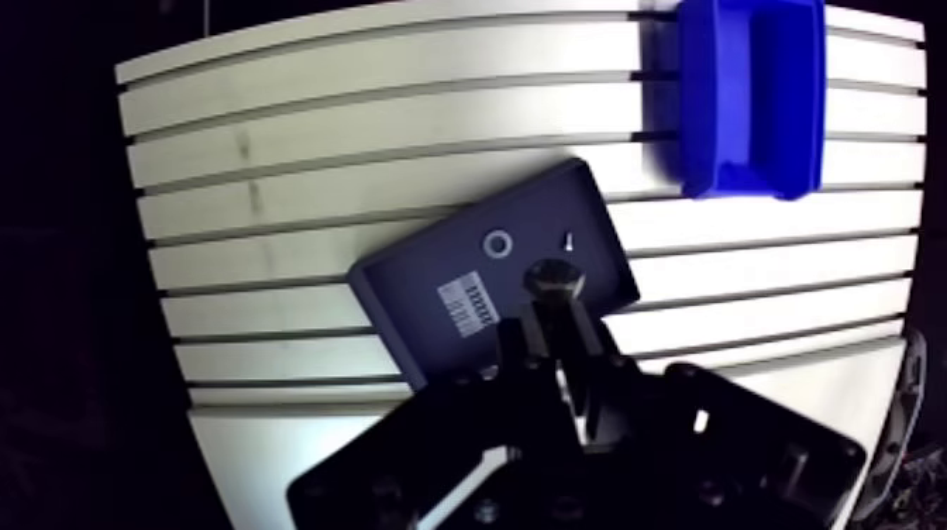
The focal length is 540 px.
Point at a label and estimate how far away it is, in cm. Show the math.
Pixel: (465, 302)
Endpoints: (455, 278), (481, 330)
Size in pixels = sqrt((481 - 455)^2 + (330 - 278)^2) = 58 px
Physical size: about 5.1 cm
Depth = focal length * physical size / size in pixels = 540 * 5.1 / 58 = 47.5 cm
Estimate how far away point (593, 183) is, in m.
0.401
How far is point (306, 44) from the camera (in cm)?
40.1
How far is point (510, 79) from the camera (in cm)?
40.9
